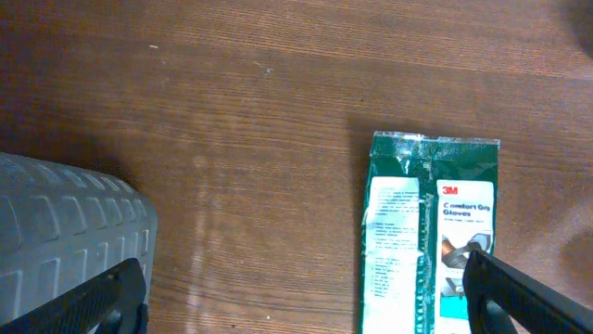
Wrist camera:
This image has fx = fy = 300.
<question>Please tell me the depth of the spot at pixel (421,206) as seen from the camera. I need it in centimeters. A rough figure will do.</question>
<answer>30</answer>
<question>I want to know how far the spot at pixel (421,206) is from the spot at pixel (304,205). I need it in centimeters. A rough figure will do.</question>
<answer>12</answer>
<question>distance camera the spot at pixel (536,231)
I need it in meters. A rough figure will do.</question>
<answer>0.31</answer>
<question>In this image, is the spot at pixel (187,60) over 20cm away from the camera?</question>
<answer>Yes</answer>
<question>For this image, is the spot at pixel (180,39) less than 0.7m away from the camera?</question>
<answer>Yes</answer>
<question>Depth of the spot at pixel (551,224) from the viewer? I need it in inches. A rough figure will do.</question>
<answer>12</answer>
